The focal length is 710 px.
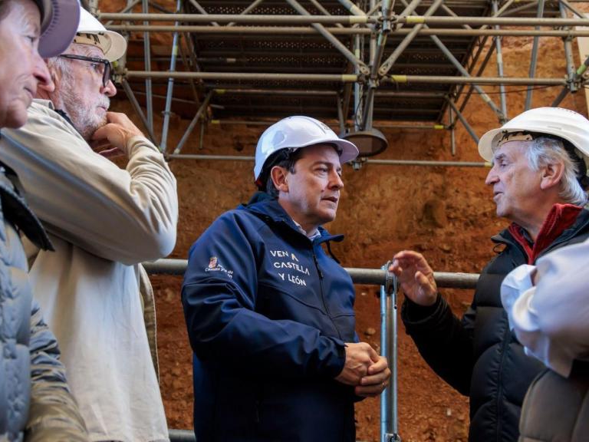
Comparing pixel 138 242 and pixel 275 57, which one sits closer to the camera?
pixel 138 242

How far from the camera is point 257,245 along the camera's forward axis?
2624 mm

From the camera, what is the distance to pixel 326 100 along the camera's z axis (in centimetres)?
860

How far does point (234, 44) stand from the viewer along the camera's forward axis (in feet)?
25.6

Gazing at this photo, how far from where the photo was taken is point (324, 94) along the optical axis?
8392 mm

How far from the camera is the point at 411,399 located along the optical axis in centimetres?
778

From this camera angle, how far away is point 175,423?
7585 mm

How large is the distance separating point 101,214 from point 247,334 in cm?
71

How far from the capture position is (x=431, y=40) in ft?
25.3

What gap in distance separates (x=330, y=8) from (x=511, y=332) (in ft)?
18.7

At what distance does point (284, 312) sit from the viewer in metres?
2.52

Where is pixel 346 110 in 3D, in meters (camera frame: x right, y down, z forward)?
(0.61, -1.29, 8.32)

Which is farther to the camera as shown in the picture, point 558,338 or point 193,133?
point 193,133

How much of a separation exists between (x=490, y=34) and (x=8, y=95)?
19.2 feet

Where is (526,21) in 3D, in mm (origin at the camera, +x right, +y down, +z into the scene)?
(2050, -1767, 6321)

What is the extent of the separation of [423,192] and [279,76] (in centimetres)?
325

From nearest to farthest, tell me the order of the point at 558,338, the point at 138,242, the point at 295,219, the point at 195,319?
the point at 558,338 → the point at 138,242 → the point at 195,319 → the point at 295,219

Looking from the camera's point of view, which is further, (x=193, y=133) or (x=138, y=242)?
(x=193, y=133)

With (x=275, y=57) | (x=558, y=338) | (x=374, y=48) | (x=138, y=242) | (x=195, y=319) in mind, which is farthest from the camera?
(x=275, y=57)

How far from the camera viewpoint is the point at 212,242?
8.47 ft

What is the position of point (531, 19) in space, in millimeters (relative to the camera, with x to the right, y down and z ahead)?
(2100, -1788, 6350)

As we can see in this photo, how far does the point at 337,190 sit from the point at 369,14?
146 inches

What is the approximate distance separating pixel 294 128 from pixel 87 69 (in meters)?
1.12
